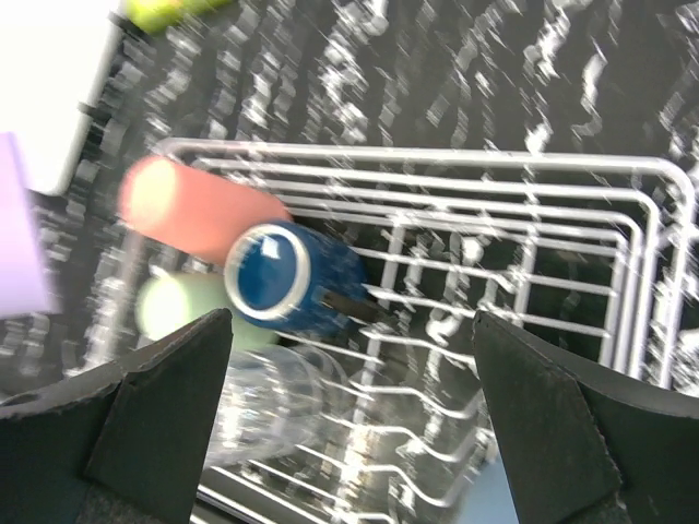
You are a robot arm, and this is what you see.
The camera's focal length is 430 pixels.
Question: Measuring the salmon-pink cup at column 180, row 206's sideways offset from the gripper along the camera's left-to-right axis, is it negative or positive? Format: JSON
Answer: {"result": "negative"}

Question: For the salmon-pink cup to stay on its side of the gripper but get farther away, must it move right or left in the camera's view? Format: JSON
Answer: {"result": "left"}

